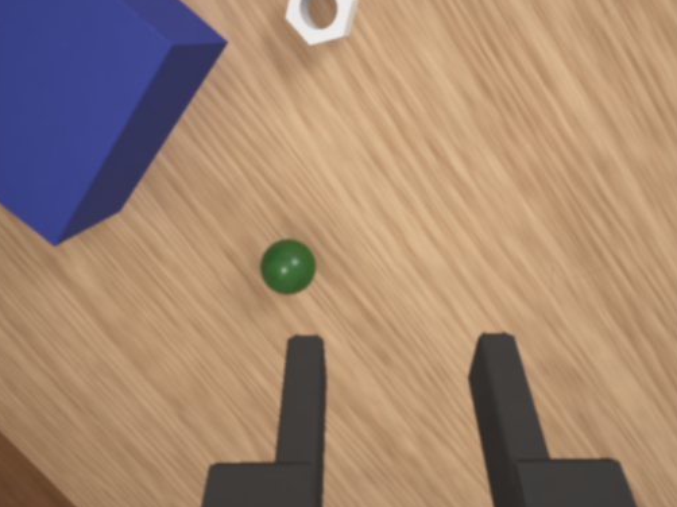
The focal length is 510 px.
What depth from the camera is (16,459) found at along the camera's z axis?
1.956m

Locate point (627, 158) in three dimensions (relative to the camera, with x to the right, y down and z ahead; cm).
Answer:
(19.0, -6.2, 32.6)

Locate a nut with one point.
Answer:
(302, 4)

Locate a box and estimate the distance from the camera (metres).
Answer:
[50,64], 0.303 metres

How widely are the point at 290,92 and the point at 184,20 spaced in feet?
0.267

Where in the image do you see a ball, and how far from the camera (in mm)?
[287, 267], 368 mm

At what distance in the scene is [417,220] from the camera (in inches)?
14.75

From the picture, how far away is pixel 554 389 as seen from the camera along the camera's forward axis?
1.334 ft

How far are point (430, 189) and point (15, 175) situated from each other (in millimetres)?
282

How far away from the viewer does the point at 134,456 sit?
1.797 ft

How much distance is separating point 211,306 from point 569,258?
29.3 centimetres

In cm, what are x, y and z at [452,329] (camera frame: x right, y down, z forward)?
(9.1, 6.0, 40.5)

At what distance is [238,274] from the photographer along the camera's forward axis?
42.8 cm

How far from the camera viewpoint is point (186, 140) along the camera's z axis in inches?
15.32

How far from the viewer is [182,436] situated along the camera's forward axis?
0.520m

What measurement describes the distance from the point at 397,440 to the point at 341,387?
7.1 centimetres

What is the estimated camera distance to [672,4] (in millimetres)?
287
